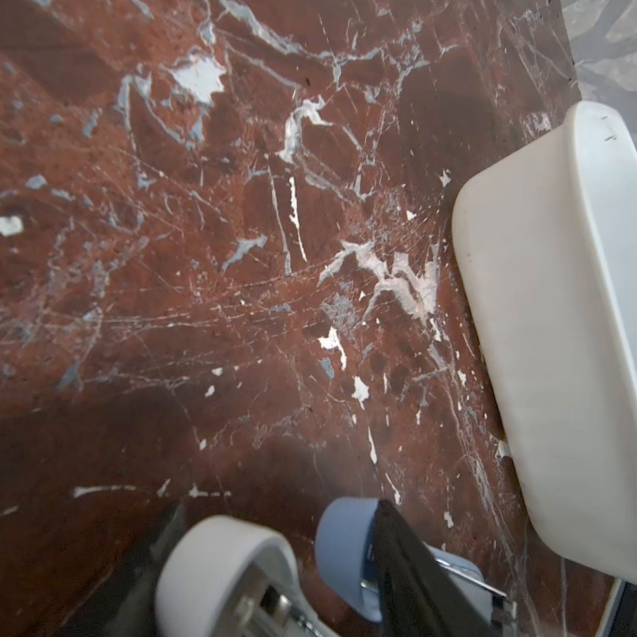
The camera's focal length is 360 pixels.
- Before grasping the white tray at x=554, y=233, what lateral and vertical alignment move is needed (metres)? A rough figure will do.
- About 0.12 m to the right and 0.05 m up.
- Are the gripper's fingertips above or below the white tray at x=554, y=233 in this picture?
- The gripper's fingertips appear below the white tray at x=554, y=233 in the picture.
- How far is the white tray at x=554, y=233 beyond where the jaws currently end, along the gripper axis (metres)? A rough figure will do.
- 0.09 m more.
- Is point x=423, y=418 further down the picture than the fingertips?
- No.
